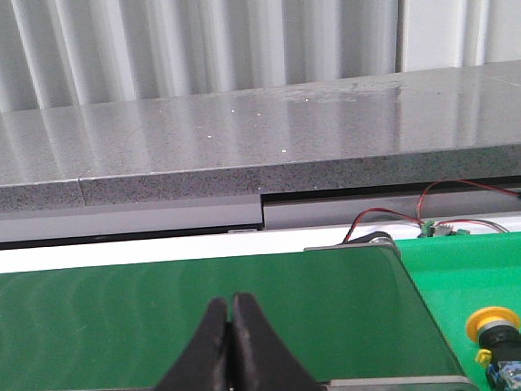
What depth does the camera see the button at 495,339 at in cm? 33.7 centimeters.
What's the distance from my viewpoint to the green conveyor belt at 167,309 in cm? Roughly 34.0 centimeters.
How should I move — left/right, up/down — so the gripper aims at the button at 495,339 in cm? Translate 19.5 centimeters to the right and 13.9 centimeters down.
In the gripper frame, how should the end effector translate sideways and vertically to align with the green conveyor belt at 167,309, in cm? The in-plane displacement from the gripper axis to the green conveyor belt at 167,309 amounts to 5.0 centimeters to the left and 12.0 centimeters down.
